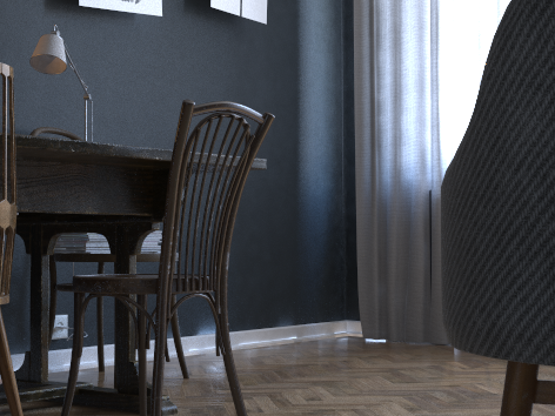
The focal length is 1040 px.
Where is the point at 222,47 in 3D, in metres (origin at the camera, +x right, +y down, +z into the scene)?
(-0.25, -0.74, 4.80)

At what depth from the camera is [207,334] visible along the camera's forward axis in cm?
466

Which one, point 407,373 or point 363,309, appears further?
point 363,309

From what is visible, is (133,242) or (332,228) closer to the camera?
(133,242)

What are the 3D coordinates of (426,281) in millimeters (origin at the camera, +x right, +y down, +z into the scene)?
(718, 355, 5082)

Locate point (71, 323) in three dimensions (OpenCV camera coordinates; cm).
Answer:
(-80, 45, 402)

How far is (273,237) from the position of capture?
16.6 ft

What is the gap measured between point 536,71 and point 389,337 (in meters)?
4.17

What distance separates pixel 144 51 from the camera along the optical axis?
172 inches

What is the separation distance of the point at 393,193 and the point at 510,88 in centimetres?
407

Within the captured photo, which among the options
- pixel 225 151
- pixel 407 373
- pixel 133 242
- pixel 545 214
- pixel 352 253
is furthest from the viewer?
pixel 352 253

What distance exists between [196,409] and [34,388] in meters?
0.48

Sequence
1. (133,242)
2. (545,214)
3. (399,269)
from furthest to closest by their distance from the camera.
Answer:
(399,269), (133,242), (545,214)

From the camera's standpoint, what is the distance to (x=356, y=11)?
17.4ft

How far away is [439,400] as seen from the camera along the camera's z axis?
3.24 m

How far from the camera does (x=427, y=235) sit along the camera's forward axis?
5.09m

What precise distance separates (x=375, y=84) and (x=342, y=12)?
1.82 ft

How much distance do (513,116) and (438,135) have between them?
3964 mm

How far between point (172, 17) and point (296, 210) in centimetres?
123

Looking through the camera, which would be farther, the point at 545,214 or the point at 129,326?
the point at 129,326

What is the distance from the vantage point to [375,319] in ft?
17.1

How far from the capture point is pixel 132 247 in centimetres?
301

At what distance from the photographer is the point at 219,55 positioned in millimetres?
4774
